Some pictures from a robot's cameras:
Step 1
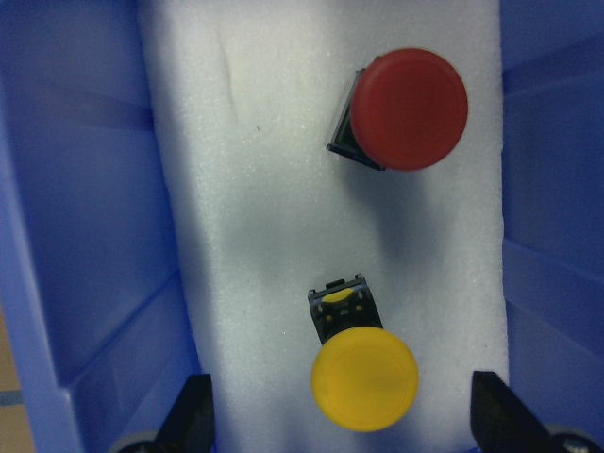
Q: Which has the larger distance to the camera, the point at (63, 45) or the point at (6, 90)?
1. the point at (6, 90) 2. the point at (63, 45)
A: 2.
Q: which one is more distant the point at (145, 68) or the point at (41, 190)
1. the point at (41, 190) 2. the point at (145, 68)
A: 2.
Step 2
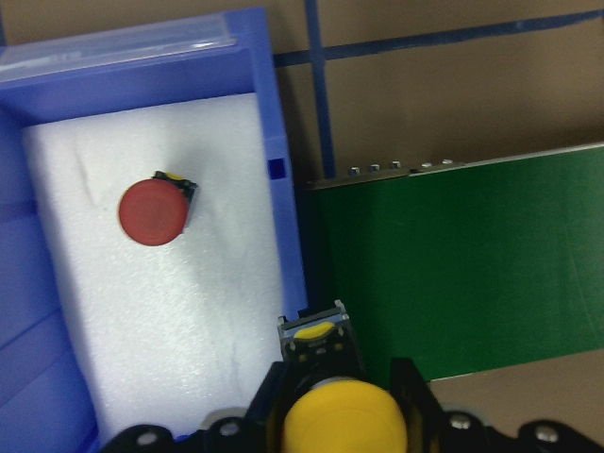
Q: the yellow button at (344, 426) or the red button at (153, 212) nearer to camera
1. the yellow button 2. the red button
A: 1.
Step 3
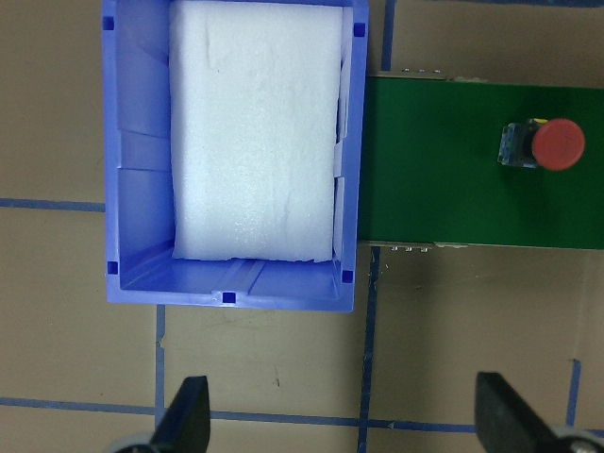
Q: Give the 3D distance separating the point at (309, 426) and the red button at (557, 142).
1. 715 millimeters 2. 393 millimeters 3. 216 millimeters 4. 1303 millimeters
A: 2.
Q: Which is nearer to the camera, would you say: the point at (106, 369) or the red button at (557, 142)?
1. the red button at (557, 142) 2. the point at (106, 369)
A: 1.
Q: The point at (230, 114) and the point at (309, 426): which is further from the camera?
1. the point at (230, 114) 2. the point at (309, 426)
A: 2.
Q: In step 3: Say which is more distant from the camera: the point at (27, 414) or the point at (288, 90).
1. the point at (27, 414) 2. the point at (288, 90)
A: 1.
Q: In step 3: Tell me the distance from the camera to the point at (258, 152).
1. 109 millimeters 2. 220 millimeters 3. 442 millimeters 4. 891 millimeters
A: 3.
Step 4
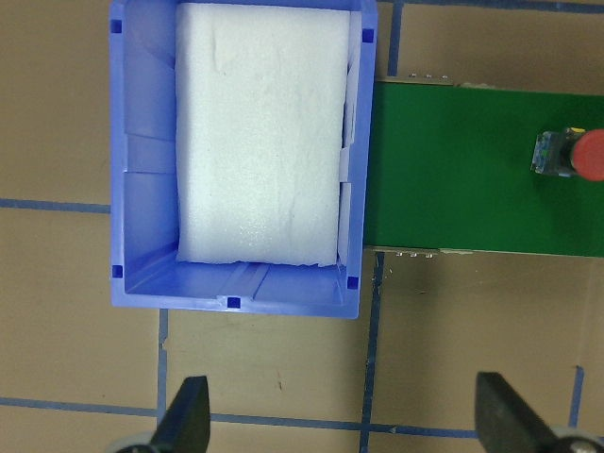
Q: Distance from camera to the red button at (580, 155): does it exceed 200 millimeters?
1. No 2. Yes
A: 2.
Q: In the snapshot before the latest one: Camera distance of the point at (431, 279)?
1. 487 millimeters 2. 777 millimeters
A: 1.
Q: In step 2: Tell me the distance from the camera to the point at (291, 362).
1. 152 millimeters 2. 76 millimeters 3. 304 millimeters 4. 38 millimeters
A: 1.
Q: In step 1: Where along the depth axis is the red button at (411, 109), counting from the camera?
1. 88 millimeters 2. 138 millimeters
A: 2.
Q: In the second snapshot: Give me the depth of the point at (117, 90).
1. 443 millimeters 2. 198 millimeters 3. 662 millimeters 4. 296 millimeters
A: 4.
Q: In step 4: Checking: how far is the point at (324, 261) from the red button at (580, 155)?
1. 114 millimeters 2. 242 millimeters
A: 2.
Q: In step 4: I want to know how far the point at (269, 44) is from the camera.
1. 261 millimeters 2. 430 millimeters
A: 2.
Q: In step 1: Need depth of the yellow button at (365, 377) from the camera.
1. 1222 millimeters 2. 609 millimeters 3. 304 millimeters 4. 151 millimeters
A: 4.
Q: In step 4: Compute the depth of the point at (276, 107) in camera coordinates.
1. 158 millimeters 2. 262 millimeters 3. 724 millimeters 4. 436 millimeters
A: 4.
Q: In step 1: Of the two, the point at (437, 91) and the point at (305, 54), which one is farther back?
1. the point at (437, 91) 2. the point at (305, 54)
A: 2.
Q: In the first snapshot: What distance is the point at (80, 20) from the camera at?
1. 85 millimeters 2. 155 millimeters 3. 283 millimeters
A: 2.
